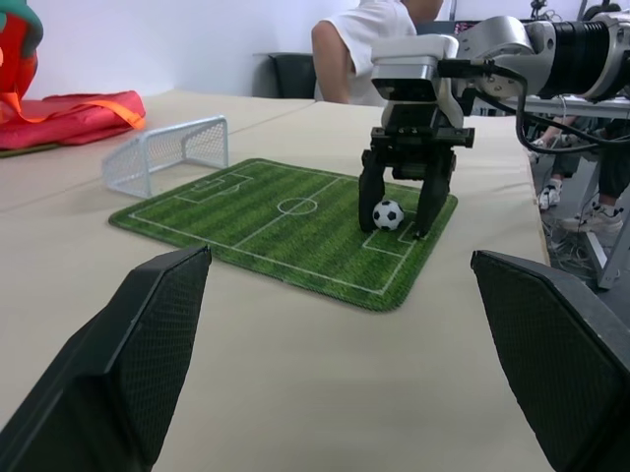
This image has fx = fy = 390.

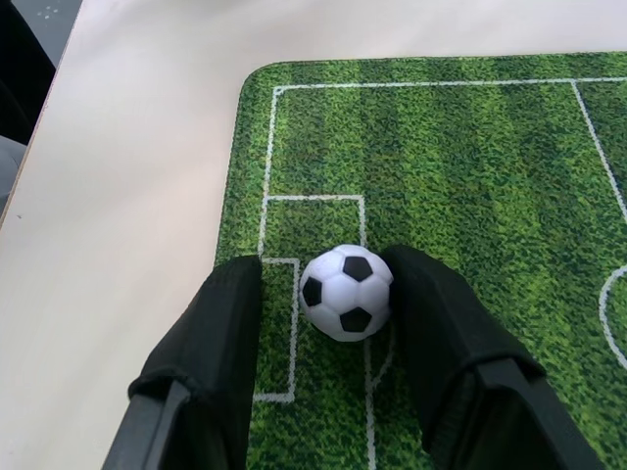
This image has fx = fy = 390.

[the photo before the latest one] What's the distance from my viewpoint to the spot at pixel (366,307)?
20.5 centimetres.
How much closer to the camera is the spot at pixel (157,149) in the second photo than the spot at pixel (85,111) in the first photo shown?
37.1 centimetres.
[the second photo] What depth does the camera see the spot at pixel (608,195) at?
11.5 centimetres.
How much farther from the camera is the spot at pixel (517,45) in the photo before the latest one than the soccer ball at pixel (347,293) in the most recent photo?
22.3 centimetres.
